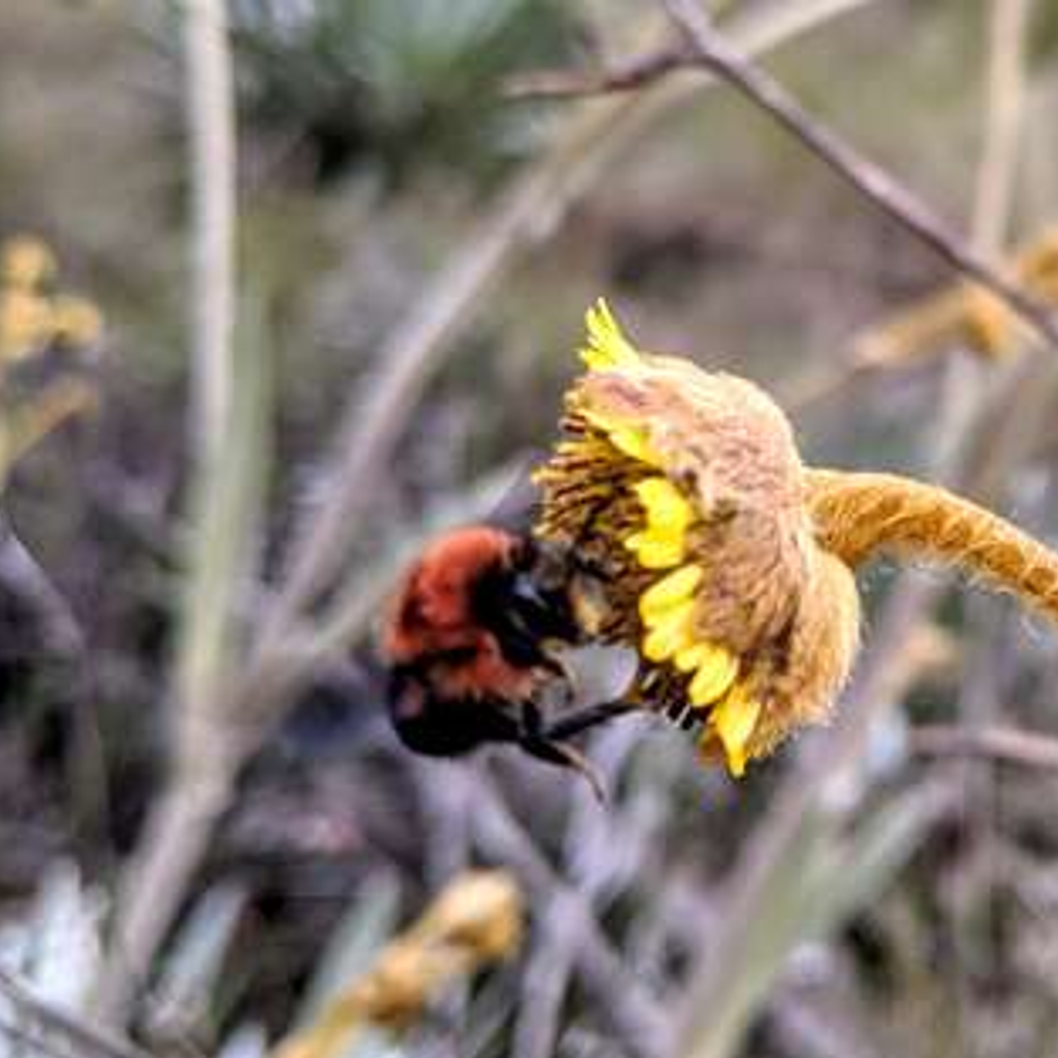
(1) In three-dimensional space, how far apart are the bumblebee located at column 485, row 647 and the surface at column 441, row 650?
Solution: Roughly 0.2 in
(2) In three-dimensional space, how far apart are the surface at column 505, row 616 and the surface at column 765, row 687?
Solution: Roughly 2.9 in
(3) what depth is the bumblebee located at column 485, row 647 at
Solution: Roughly 13.2 in
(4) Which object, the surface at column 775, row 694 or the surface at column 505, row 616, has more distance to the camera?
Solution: The surface at column 505, row 616
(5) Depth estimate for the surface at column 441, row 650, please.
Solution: Roughly 13.3 in
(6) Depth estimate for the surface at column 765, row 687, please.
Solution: Roughly 10.2 in
